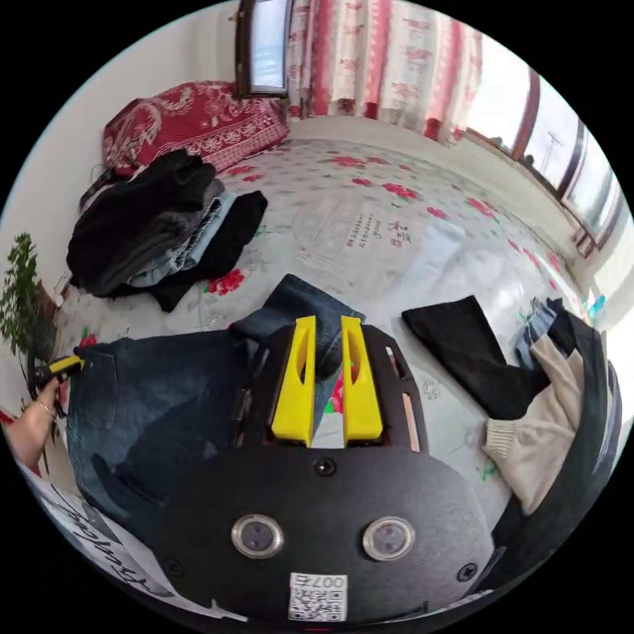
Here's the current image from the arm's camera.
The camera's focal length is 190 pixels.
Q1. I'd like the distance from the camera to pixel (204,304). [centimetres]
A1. I'd estimate 48.4 centimetres.

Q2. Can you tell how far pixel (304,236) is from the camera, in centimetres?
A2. I'd estimate 62.3 centimetres.

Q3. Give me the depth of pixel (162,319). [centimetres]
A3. It's 46.0 centimetres away.

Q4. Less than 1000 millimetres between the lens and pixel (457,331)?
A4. Yes.

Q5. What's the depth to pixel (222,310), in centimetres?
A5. I'd say 47.6 centimetres.

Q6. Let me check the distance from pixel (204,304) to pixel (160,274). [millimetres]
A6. Close to 176 millimetres.

